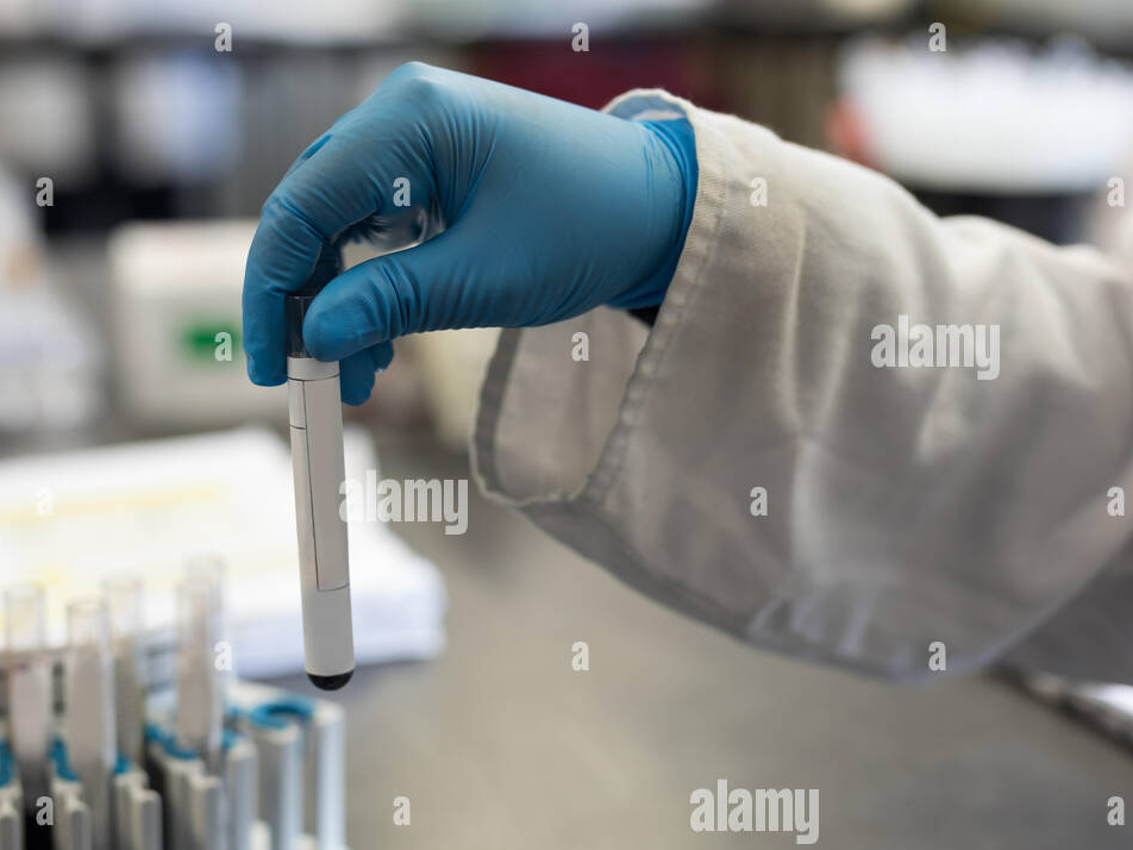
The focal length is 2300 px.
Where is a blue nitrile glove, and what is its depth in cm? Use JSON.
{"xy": [469, 216], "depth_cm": 66.8}
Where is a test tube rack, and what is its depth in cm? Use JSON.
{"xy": [154, 842], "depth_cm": 71.6}
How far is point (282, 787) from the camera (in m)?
0.74
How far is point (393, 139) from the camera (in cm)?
64.3
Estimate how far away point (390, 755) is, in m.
0.85
